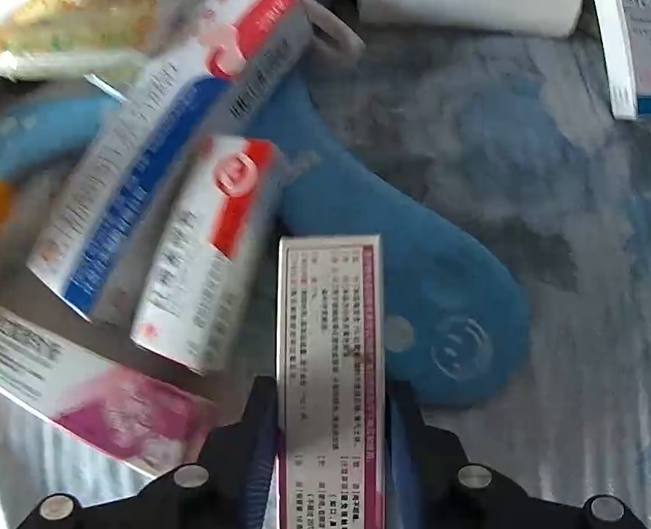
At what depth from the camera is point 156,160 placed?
132 millimetres

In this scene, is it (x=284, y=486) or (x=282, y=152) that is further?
(x=282, y=152)

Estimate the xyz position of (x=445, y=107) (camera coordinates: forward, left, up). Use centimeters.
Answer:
(16.4, -4.7, 6.2)

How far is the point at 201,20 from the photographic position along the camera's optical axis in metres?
0.14

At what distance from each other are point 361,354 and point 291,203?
0.06 metres

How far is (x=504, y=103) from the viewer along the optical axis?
16.4cm

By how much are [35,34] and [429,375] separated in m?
0.18

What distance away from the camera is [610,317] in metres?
0.13

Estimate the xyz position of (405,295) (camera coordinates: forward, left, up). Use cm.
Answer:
(13.1, -2.4, -0.9)

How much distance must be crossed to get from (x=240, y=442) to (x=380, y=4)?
0.16m

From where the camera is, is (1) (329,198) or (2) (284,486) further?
(1) (329,198)

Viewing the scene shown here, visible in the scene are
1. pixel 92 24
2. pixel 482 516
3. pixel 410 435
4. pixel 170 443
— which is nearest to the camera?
pixel 482 516

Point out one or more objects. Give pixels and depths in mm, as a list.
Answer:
- blue sock (402, 310): 130 mm
- purple-edged medicine box (332, 405): 107 mm

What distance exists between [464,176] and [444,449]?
0.10 m

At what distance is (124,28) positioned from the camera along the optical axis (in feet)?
0.45

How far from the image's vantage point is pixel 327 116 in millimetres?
166

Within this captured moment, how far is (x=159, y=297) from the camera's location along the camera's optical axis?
4.96 inches

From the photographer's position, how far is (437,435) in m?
0.09
